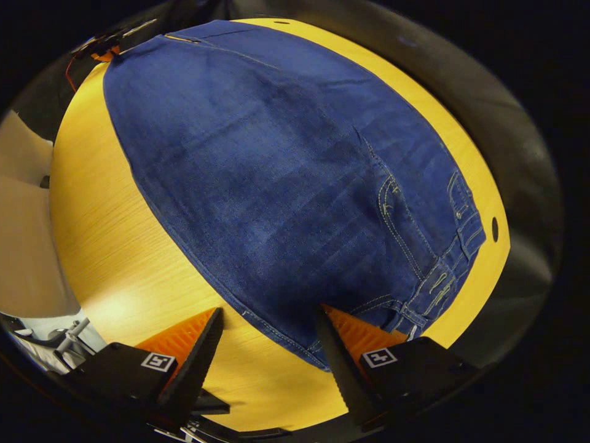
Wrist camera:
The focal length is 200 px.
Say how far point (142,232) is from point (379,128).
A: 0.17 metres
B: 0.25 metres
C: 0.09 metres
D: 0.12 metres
B
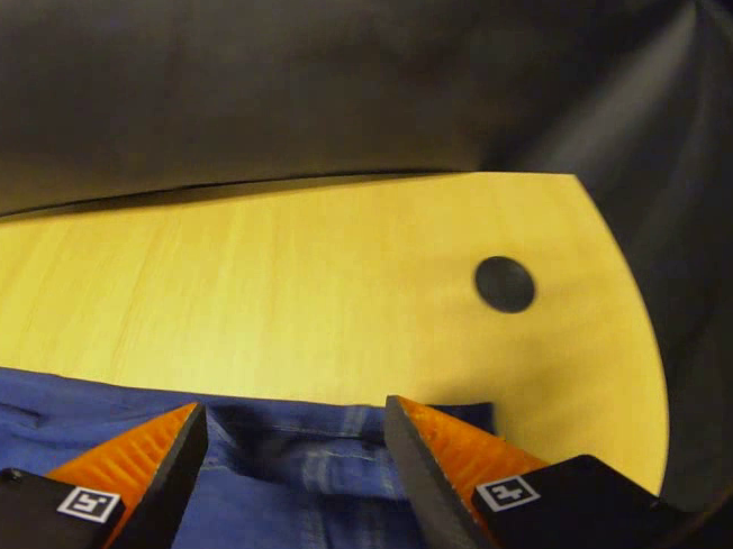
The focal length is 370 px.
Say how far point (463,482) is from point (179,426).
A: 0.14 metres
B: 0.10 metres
B
